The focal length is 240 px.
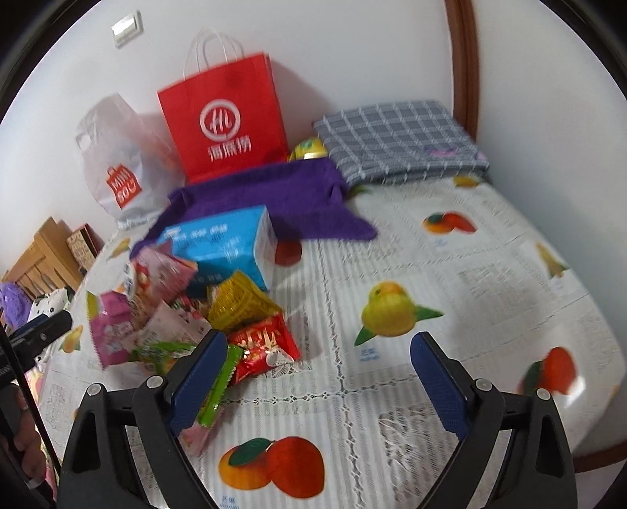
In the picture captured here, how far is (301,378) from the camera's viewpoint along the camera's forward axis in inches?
7.17

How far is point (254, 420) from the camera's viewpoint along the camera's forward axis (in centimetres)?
16.0

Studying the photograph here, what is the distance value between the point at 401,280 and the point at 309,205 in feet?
0.642

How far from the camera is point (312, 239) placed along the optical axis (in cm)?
30.9

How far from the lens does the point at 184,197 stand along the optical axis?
1.467 ft

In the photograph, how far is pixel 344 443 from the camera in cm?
14.0

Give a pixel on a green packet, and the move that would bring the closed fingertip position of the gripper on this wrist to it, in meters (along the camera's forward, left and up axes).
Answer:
(218, 391), offset (0.027, 0.078, -0.060)

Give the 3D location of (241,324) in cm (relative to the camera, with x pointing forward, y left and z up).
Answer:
(20.7, 6.9, -5.3)

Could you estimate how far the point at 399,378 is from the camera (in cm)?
17.0

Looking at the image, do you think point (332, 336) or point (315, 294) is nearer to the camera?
point (332, 336)

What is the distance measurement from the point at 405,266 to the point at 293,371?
0.523ft

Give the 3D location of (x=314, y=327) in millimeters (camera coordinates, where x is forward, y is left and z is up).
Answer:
(218, 4, -57)

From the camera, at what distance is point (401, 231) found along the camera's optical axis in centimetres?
29.7

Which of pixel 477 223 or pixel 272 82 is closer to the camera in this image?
pixel 477 223

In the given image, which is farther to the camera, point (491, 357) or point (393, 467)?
point (491, 357)

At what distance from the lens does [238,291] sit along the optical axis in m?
0.194

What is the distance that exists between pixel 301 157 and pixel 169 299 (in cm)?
36.3

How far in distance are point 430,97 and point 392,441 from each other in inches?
27.00
